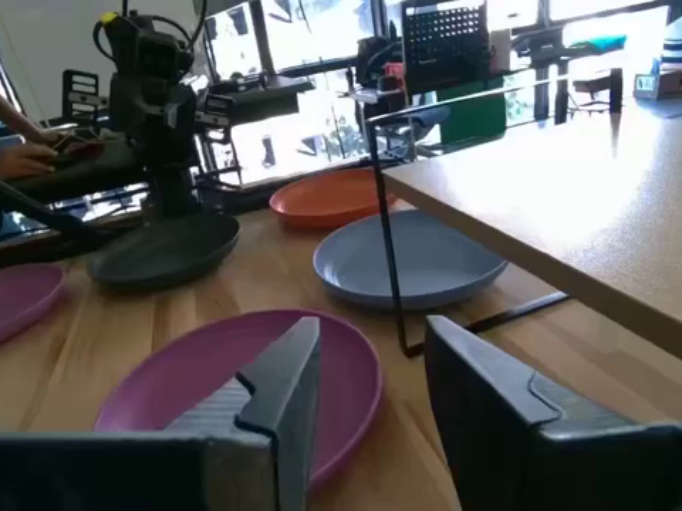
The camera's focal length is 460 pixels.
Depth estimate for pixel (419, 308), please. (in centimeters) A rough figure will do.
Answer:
around 39 cm
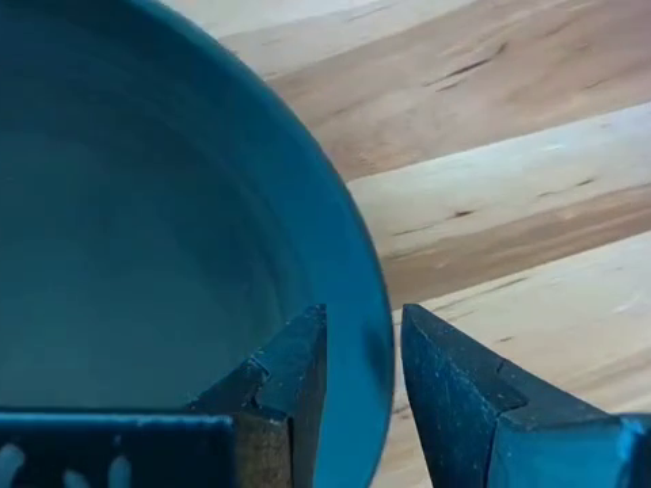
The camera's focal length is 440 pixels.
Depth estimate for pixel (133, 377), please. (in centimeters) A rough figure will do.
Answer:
around 13 cm
